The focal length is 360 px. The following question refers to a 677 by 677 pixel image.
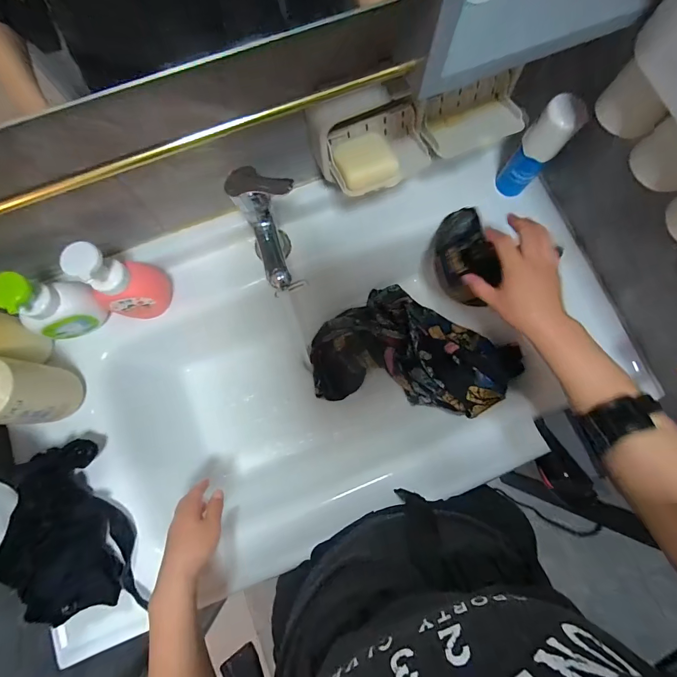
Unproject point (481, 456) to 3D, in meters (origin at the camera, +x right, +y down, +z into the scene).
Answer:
(0.219, 0.180, 0.552)

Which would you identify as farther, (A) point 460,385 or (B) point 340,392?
(B) point 340,392

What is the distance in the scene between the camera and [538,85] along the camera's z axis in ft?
1.710

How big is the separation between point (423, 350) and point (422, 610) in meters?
0.412

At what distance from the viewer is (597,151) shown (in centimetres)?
49.3

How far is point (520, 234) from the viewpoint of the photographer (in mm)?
444

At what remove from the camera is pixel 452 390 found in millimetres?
558

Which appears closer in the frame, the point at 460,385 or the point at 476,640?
the point at 476,640

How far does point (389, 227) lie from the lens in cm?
64.5

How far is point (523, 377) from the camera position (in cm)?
56.0

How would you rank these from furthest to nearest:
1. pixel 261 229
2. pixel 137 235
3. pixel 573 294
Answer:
1. pixel 573 294
2. pixel 137 235
3. pixel 261 229

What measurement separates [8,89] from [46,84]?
4.8cm

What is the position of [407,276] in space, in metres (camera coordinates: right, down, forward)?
(0.130, -0.117, 0.678)

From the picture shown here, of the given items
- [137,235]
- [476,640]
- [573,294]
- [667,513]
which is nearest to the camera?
[476,640]

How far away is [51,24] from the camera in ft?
1.680

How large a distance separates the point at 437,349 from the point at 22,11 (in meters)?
0.760

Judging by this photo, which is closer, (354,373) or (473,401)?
(473,401)

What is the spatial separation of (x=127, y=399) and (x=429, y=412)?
49.1cm

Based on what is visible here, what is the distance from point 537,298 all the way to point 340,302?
13.73 inches

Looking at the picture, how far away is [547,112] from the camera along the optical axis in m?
0.454

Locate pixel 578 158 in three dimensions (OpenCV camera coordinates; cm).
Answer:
(35.2, -26.4, 52.9)

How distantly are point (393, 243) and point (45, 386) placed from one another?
56.6 centimetres

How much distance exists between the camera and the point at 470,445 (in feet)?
1.860
